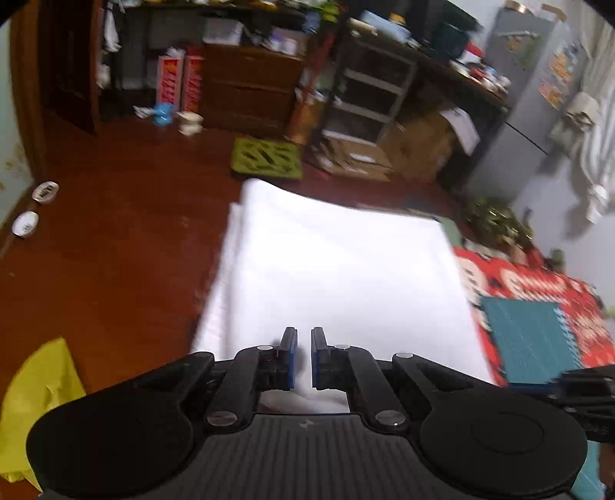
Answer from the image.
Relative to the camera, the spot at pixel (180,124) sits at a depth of 1.3 m.
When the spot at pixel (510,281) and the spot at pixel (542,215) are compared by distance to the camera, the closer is the spot at pixel (510,281).
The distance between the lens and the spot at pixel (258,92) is 1.3 m.
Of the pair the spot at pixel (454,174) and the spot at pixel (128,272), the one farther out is the spot at pixel (454,174).
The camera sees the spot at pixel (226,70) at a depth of 1.2 m.
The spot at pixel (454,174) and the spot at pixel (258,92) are 1.3 m apart.
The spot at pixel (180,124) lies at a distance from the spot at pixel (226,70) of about 0.4 m.
